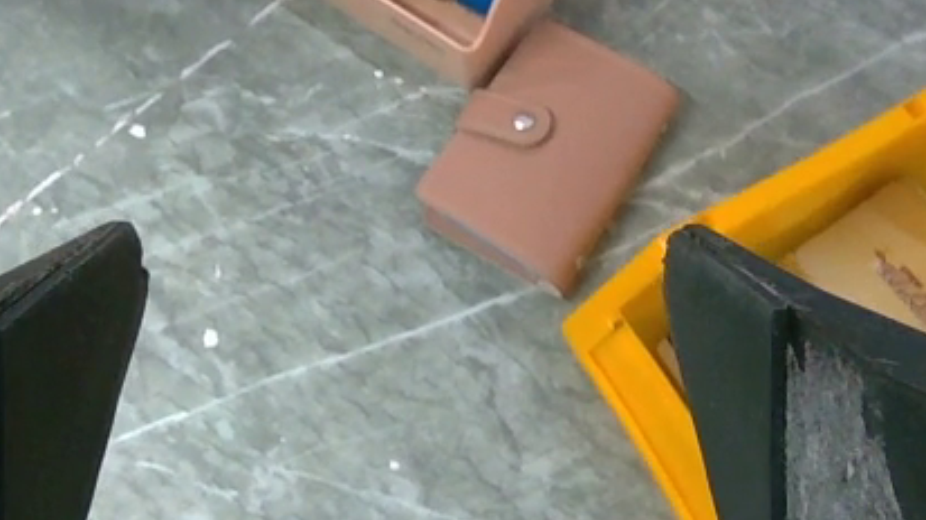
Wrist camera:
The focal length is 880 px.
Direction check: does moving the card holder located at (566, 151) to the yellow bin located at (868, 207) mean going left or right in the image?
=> right
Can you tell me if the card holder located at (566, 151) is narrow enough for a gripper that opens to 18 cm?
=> yes
